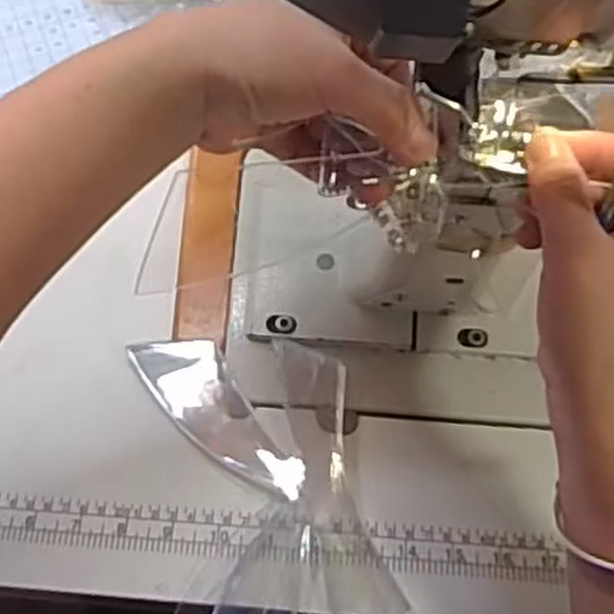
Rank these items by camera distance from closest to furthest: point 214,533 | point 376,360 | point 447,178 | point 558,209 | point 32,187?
point 32,187, point 558,209, point 447,178, point 214,533, point 376,360

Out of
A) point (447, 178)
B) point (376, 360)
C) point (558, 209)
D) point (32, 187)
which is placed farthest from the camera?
point (376, 360)

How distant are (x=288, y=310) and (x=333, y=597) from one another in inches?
6.51

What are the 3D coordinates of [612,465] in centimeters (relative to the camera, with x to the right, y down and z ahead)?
(11.4, 6.0, 32.6)

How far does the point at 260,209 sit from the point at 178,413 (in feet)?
0.459

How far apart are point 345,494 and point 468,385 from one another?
100 millimetres

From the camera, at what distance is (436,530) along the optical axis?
1.531 ft

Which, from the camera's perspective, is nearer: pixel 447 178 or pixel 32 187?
pixel 32 187

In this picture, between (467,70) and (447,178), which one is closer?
(467,70)

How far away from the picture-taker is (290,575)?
446 millimetres

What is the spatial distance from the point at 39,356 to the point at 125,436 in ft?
0.256

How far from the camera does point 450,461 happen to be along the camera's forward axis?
488mm

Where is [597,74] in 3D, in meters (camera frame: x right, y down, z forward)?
(0.100, -0.080, 0.299)

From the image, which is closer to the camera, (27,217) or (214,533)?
(27,217)

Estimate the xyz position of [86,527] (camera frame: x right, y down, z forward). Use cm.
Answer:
(-12.1, 12.1, 45.6)

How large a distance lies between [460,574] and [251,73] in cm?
29.2

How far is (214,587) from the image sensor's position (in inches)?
17.32

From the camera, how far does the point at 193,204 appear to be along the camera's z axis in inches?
21.33

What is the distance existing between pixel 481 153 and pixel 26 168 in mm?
183

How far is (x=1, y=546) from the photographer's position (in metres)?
0.447

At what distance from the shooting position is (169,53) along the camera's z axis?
0.977 ft

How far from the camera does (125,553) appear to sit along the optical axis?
1.480 feet

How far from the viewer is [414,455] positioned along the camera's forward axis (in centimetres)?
49.0
